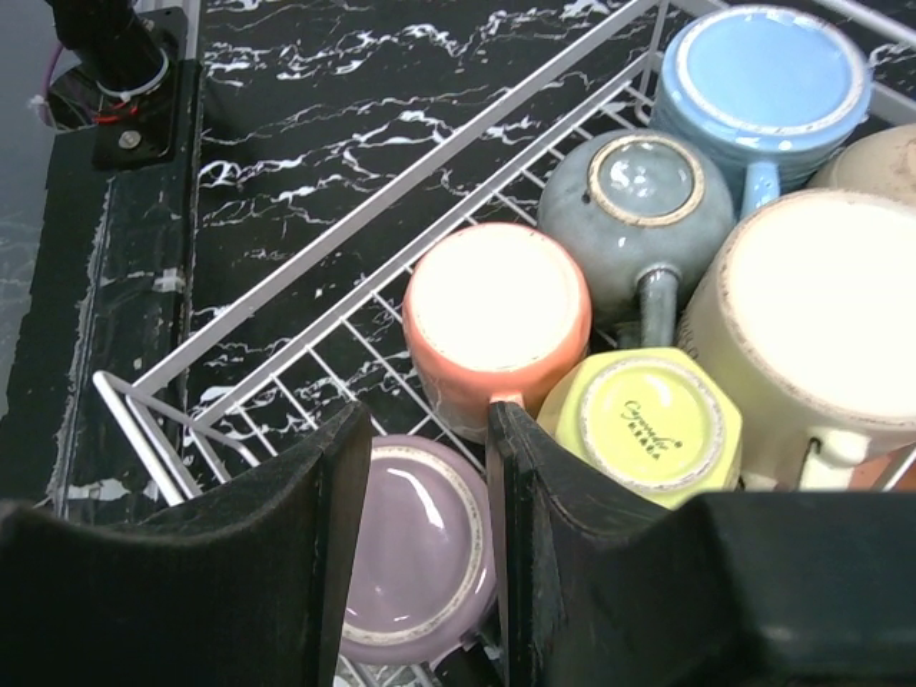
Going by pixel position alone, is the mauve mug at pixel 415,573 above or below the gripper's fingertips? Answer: below
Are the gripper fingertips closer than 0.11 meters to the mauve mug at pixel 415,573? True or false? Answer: true
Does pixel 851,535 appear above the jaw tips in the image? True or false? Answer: false
